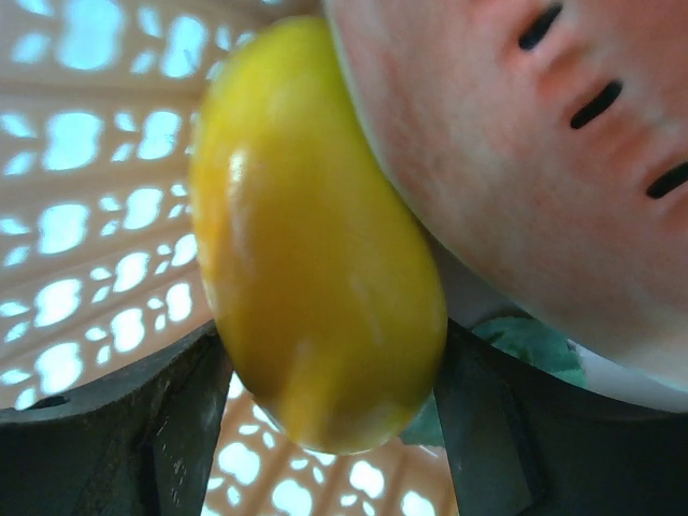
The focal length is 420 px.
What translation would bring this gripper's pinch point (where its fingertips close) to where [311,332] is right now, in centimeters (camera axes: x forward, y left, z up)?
(-4.5, 0.4, 0.3)

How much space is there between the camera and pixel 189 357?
102mm

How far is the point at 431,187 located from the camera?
9.1 centimetres

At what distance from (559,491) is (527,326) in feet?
0.227

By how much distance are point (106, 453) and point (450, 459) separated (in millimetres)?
89

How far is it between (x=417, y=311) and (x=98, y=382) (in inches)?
2.83

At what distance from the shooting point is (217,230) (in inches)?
3.93

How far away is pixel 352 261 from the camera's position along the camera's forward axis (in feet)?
0.319

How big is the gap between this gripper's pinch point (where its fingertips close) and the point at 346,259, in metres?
0.056

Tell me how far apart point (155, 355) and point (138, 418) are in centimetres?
3.1

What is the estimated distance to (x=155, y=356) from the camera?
3.97 inches

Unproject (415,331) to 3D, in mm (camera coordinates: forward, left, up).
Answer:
(105, -18, -17)

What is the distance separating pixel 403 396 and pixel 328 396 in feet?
0.066

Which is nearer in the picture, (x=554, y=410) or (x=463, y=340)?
(x=554, y=410)

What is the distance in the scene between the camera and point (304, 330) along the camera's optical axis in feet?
0.342

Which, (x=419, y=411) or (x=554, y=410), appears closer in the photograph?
(x=554, y=410)

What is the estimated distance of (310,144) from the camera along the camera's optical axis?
0.091 meters

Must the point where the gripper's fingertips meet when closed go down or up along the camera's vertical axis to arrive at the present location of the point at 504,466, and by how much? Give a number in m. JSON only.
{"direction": "down", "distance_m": 0.019}

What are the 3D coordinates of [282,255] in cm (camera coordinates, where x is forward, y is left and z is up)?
(9.8, 1.4, 0.1)

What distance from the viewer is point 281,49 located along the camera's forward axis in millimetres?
92

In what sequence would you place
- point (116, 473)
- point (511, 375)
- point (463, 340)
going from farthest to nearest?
point (463, 340) > point (511, 375) > point (116, 473)

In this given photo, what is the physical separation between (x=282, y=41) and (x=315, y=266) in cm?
5.1

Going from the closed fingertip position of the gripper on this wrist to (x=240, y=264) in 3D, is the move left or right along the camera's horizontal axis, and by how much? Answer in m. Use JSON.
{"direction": "left", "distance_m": 0.021}

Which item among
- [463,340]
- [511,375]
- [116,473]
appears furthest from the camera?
[463,340]

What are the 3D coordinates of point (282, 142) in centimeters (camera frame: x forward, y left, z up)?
(9.0, 1.3, 2.6)

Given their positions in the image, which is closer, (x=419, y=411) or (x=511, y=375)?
(x=511, y=375)

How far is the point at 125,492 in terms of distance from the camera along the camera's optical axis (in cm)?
6.9
